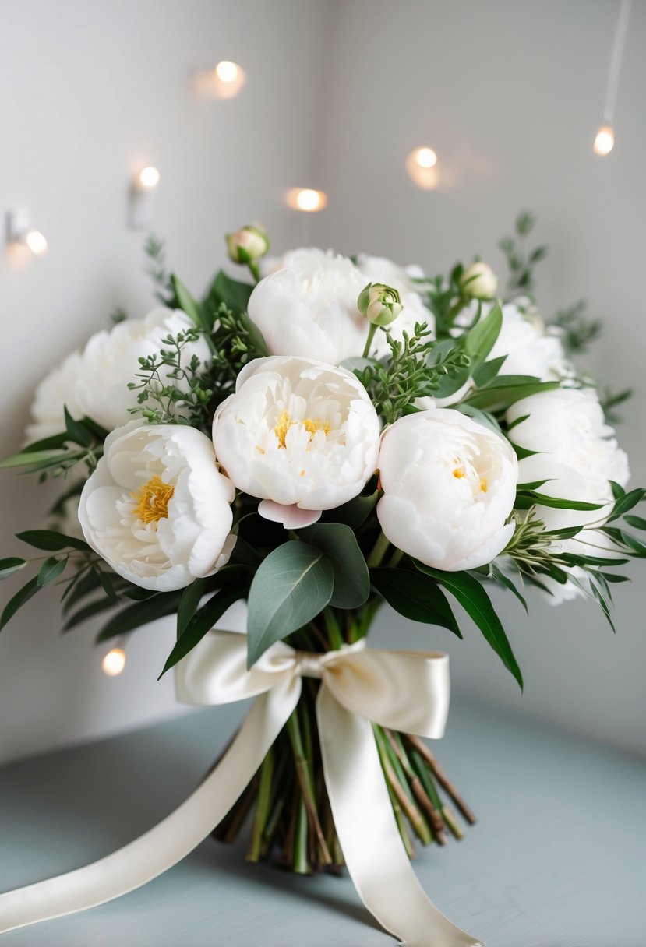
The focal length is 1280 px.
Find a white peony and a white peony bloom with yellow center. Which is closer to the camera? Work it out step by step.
White peony: pixel (570, 469), depth: about 70.6 cm
White peony bloom with yellow center: pixel (297, 435), depth: about 63.8 cm
Compare the depths: 63.8 < 70.6
Closer to the camera: white peony bloom with yellow center
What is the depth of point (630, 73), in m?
0.874
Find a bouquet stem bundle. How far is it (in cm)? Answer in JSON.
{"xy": [308, 801], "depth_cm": 73.8}
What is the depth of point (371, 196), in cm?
102.1
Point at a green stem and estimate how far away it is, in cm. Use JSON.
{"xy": [262, 807], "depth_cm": 76.2}
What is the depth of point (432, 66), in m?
0.976
